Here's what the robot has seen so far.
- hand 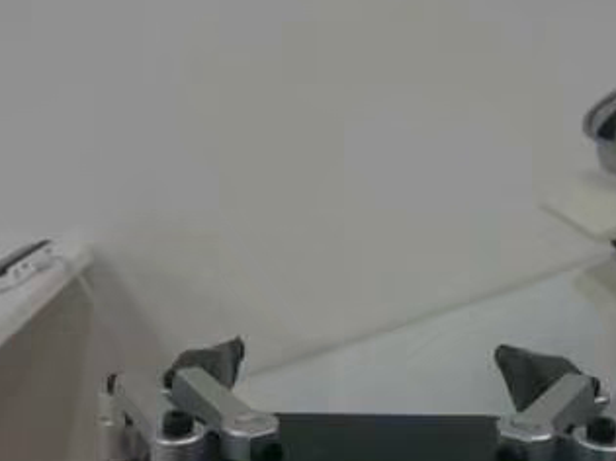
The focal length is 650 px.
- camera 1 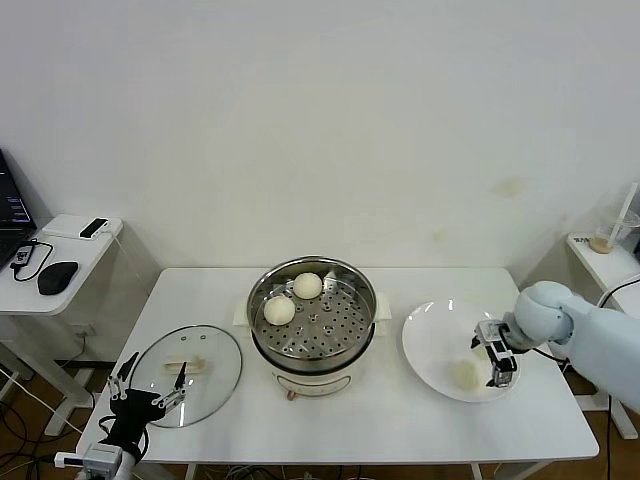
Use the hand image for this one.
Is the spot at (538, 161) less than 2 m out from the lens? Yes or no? yes
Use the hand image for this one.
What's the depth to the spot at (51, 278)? around 0.626 m
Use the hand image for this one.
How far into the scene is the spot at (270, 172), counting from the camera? around 0.681 m
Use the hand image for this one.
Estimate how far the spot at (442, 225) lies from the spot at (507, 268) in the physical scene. around 0.088 m
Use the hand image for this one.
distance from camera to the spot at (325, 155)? around 0.673 m
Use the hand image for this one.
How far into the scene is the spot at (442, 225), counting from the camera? around 0.688 m
